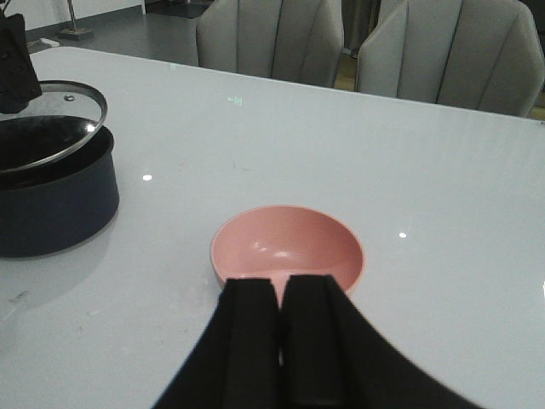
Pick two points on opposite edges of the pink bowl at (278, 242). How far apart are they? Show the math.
Real span ≈ 13.4 cm
Edge pixels: (210, 253), (364, 253)
Span in the image = 364 − 210 = 154 px
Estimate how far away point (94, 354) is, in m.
0.340
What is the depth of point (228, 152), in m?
0.640
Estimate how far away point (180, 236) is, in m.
0.467
